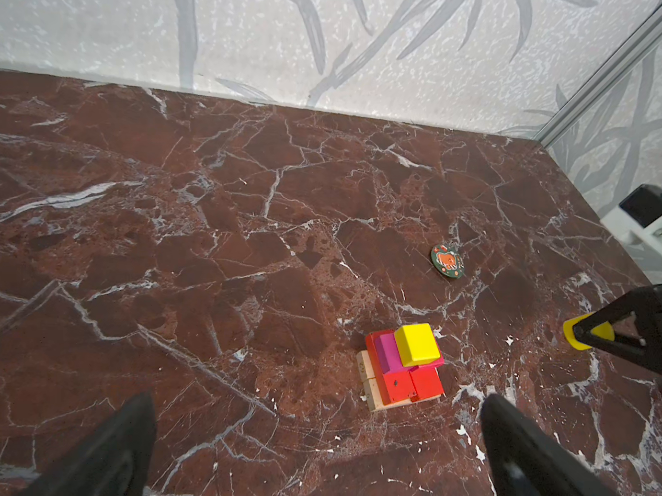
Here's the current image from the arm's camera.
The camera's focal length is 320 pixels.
(1) To grab the yellow cylinder located at (572,341), do I steer left or right?
Solution: Right.
(2) Sideways, where's the tower located at (404,367) compared to the fingertips?
Solution: Right: 7.7 centimetres.
(3) Ignoring left-right and up-down, how far ahead of the fingers along the tool axis is the tower located at (404,367)?
Solution: Approximately 14.6 centimetres.
